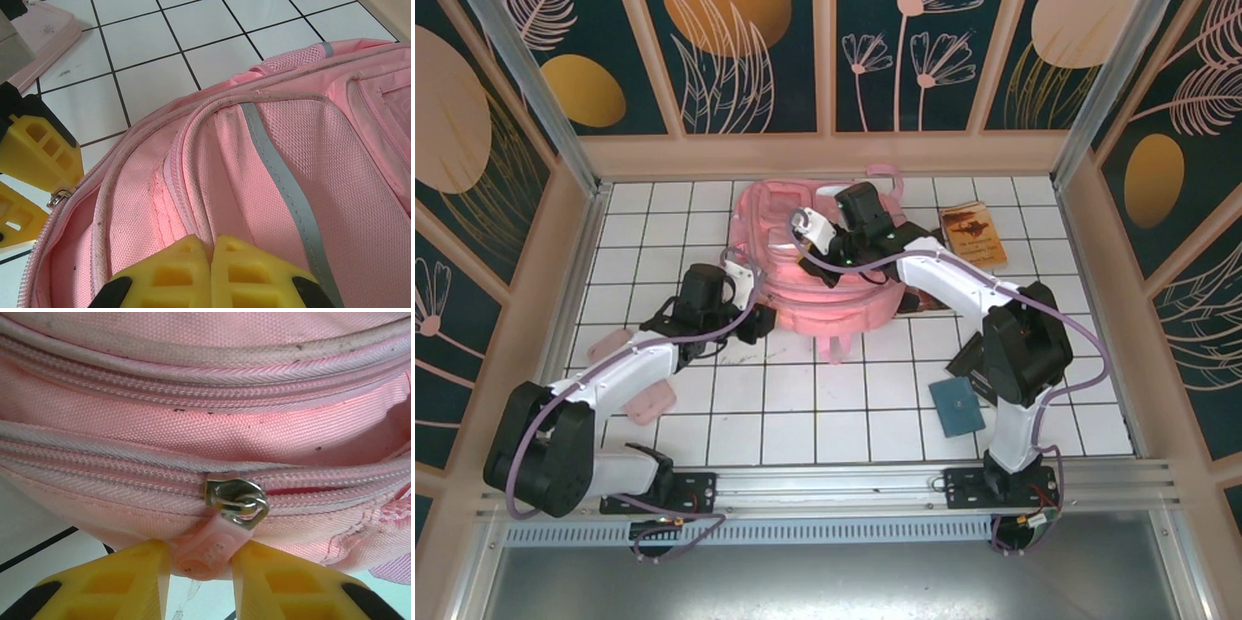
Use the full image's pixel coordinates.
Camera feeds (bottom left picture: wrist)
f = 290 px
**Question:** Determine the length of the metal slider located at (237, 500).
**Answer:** 0.016 m

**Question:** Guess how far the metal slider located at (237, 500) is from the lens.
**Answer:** 0.066 m

